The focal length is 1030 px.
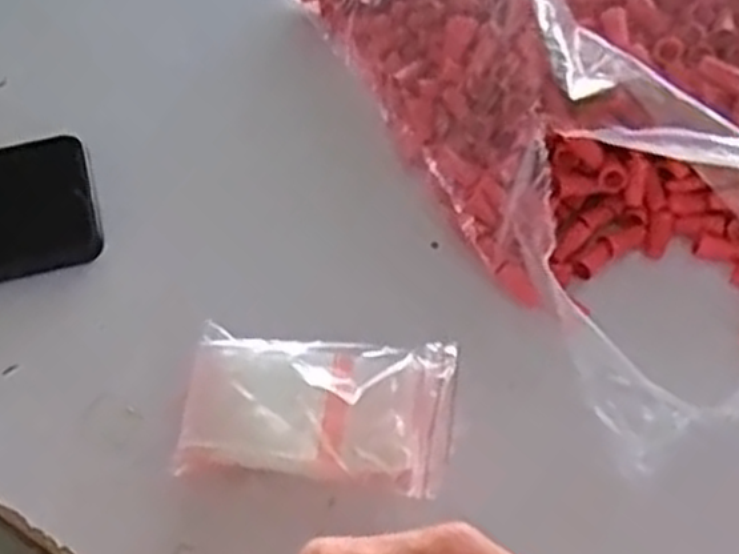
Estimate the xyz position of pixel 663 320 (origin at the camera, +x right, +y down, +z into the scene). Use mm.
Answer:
(136, 20, 487)

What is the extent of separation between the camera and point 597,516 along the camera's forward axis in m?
0.46

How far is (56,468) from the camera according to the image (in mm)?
434

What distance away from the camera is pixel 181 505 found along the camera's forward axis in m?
0.42

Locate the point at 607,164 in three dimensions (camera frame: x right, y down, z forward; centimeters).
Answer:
(11.3, -5.3, 49.8)

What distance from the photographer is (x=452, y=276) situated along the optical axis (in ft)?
1.65

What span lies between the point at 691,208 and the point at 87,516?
1.026 ft

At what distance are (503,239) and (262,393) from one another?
136 millimetres

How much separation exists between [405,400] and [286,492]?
0.206ft

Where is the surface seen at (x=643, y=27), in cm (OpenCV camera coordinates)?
(13.7, -12.5, 52.7)

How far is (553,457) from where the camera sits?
0.47 meters

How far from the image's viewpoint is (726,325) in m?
0.49

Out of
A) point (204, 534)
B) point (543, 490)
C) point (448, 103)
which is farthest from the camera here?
point (448, 103)

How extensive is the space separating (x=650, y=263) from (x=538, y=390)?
8.8 cm

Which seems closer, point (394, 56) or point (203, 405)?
point (203, 405)

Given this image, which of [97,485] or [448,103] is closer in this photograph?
[97,485]

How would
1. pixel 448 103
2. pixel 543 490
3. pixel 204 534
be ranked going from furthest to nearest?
pixel 448 103
pixel 543 490
pixel 204 534

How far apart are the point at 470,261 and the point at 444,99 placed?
8.7 cm

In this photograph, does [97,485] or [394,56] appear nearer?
[97,485]

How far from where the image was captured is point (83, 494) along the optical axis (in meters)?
0.43

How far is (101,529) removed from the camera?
1.374ft

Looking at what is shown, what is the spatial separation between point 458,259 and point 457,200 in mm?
28

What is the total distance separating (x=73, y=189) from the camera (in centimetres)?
50.3
